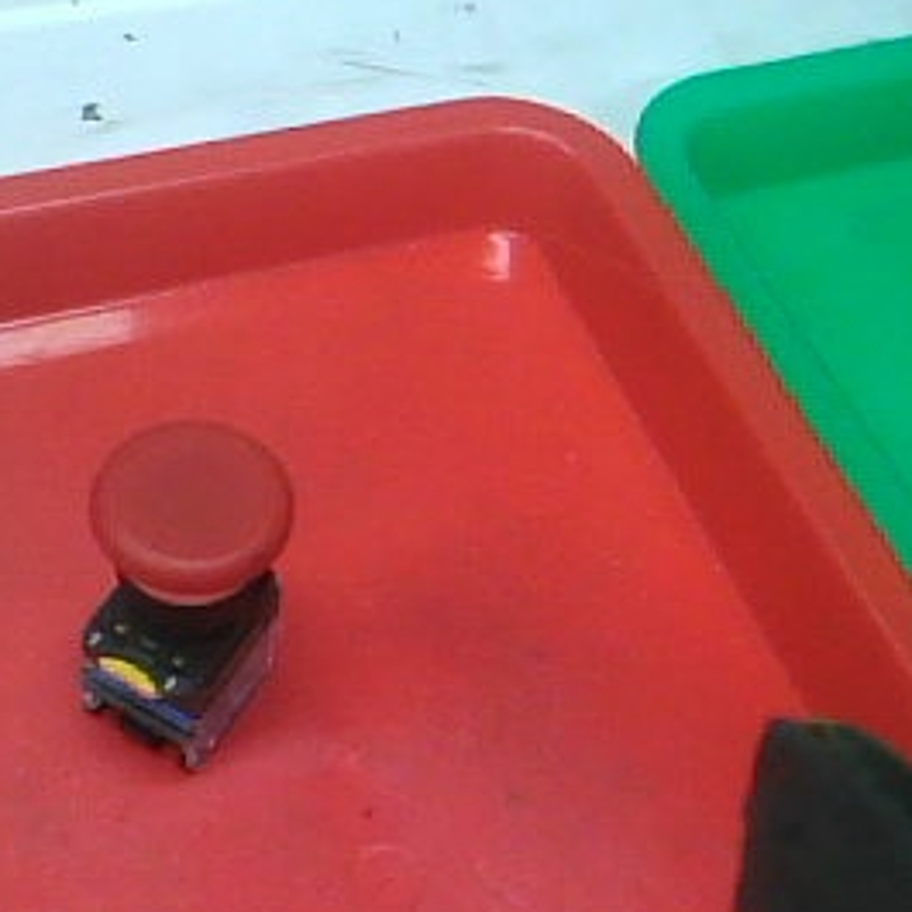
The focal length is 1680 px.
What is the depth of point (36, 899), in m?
0.34
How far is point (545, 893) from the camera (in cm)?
35.3
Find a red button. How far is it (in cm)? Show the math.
Position in the image: (187, 500)
Edges: (115, 560), (272, 455)
Size in pixels = sqrt((272 - 115)**2 + (560 - 455)**2) = 189 px
Real size ~ 3.7 cm
Distance = focal length * real size / size in pixels = 1680 * 3.7 / 189 = 32.9 cm
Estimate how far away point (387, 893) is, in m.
0.35
